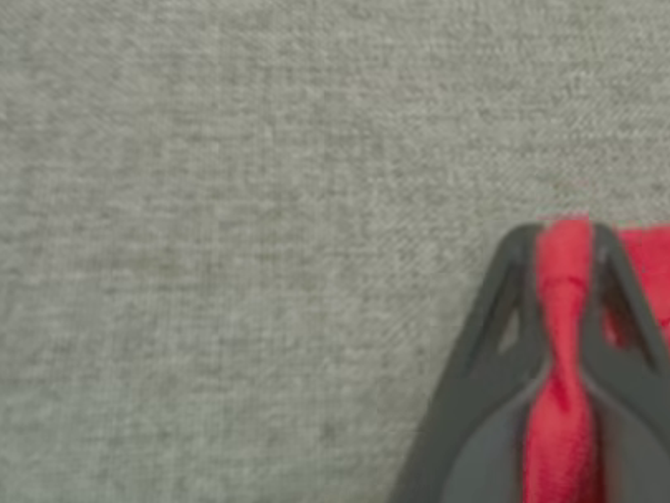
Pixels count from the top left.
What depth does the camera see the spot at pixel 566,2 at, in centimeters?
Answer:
11.6
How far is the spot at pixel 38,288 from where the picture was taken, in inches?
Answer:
3.8
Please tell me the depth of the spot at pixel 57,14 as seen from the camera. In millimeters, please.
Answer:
119
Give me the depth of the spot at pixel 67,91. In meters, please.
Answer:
0.112
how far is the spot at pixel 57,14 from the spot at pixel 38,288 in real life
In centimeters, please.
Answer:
4.2
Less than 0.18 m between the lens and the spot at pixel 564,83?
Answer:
yes
